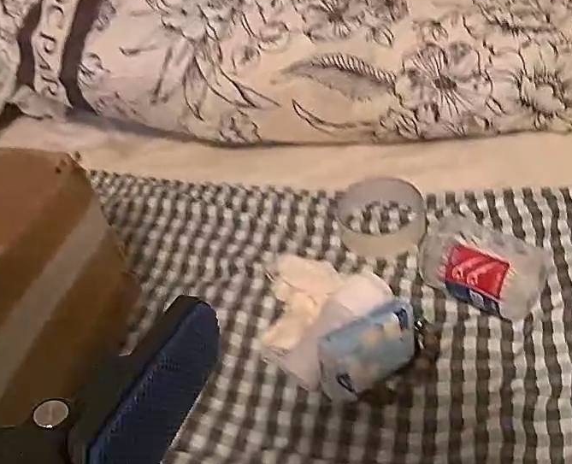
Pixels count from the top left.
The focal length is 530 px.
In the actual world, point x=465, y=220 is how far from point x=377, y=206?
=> 5.0 inches
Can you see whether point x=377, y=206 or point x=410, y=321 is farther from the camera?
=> point x=377, y=206
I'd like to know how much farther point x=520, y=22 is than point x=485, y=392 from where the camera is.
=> 6.6 inches
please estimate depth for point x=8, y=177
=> 17.3 inches
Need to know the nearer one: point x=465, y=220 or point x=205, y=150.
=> point x=465, y=220
